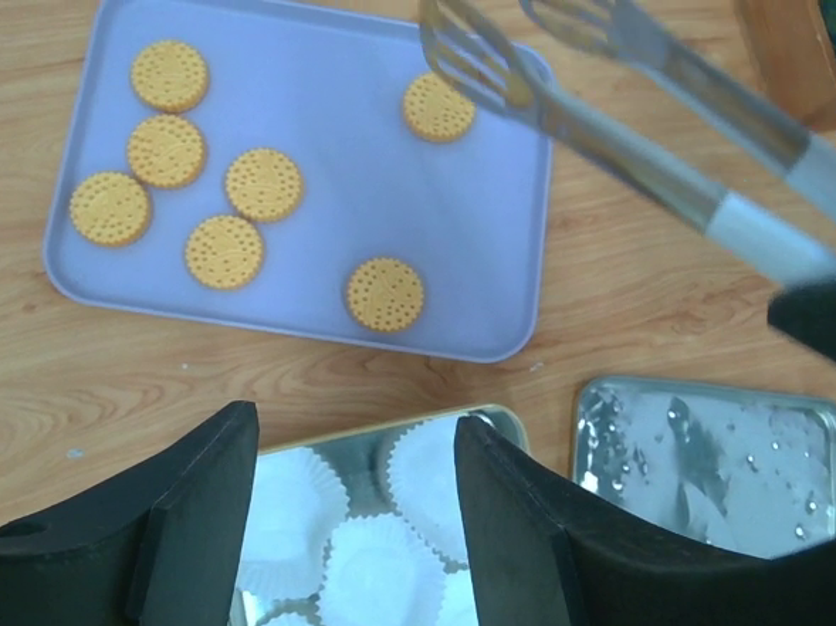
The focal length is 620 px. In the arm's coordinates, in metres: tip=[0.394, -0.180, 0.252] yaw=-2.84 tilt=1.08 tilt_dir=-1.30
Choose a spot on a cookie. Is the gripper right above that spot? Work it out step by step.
Cookie: at (110, 199)
Spot straight below the gripper: (333, 453)
Offset right in the picture ≈ -0.143 m
Offset up in the picture ≈ 0.152 m
Picture right, in the arm's axes = (cos(yaw), sin(yaw)) = (cos(-2.84), sin(-2.84)) = (-0.955, -0.297)
Picture up, in the arm's axes = (-sin(yaw), cos(yaw)) = (0.297, -0.955)
Move = offset right * picture right + offset up * picture up = -0.143 * (-0.955, -0.297) + 0.152 * (0.297, -0.955) = (0.182, -0.103) m
New position = tip + move = (0.394, -0.180) + (0.182, -0.103) = (0.576, -0.283) m
Distance to move = sqrt(0.182^2 + (-0.103)^2) = 0.209 m
Lined up (within 0.02 m)? 0.209 >= 0.02, so no
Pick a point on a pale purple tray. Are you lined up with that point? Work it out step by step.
Pale purple tray: at (419, 202)
Spot straight below the gripper: (333, 453)
Offset right in the picture ≈ 0.052 m
Offset up in the picture ≈ 0.164 m
Picture right, in the arm's axes = (cos(yaw), sin(yaw)) = (cos(-2.84), sin(-2.84)) = (-0.955, -0.297)
Picture up, in the arm's axes = (-sin(yaw), cos(yaw)) = (0.297, -0.955)
Move = offset right * picture right + offset up * picture up = 0.052 * (-0.955, -0.297) + 0.164 * (0.297, -0.955) = (-0.001, -0.172) m
New position = tip + move = (0.394, -0.180) + (-0.001, -0.172) = (0.393, -0.352) m
Distance to move = sqrt((-0.001)^2 + (-0.172)^2) = 0.172 m
Lined up (within 0.02 m)? 0.172 >= 0.02, so no
